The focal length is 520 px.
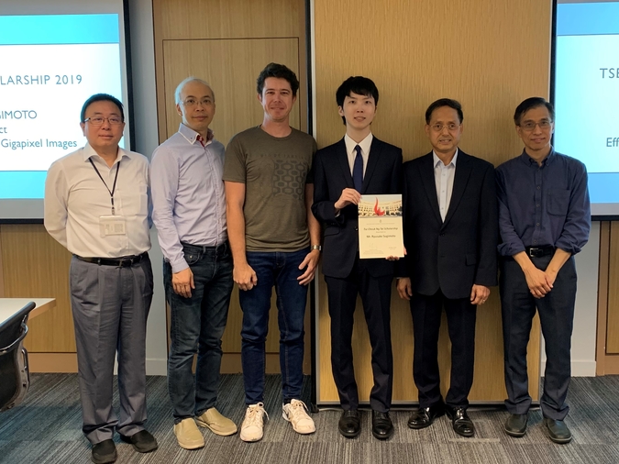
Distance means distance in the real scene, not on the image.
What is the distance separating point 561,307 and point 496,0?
5.42ft

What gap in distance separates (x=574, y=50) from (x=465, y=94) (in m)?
0.91

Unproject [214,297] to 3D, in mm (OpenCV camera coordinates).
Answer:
(-482, 333, 2662)

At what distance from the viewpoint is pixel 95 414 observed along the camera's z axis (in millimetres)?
2568

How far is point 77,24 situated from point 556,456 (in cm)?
371

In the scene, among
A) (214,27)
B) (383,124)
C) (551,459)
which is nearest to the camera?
(551,459)

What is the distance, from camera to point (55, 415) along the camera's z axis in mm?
3057

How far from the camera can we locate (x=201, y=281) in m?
2.57

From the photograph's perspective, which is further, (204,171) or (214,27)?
(214,27)

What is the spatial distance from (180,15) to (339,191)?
1.77 metres

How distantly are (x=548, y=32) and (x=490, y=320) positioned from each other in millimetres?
1603

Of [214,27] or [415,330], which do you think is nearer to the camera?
[415,330]

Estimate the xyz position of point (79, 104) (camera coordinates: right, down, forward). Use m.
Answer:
(-1.48, -0.83, 3.44)

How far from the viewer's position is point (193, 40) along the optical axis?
3402 millimetres

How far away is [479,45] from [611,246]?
5.32 feet

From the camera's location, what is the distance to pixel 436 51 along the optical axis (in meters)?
2.78

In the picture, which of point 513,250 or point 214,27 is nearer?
point 513,250

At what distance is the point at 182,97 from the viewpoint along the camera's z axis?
2.53 meters

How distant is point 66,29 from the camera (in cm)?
339

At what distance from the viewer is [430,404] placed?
2762mm

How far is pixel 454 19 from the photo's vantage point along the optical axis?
2754 mm

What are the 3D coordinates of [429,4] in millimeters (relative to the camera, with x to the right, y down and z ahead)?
(645, -1223, 2753)

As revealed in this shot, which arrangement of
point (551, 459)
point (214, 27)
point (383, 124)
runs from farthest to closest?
point (214, 27) > point (383, 124) > point (551, 459)
